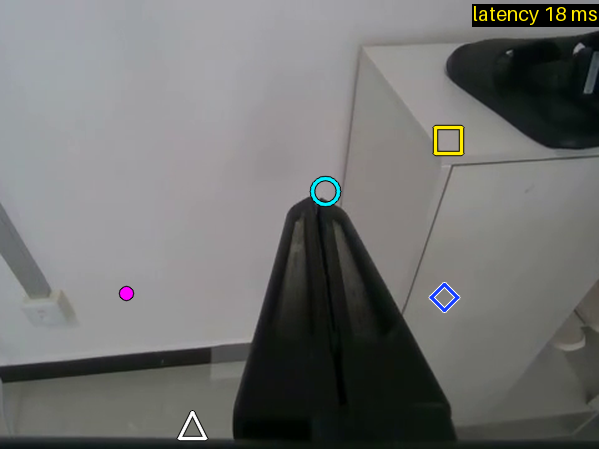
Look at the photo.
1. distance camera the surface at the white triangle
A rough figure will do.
845 mm.
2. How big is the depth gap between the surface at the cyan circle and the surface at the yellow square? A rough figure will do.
319 mm.
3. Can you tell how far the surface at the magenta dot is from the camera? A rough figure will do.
755 mm.
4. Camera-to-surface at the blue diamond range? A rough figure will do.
434 mm.
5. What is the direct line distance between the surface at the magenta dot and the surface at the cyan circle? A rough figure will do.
420 mm.
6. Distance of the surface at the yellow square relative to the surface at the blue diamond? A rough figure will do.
177 mm.
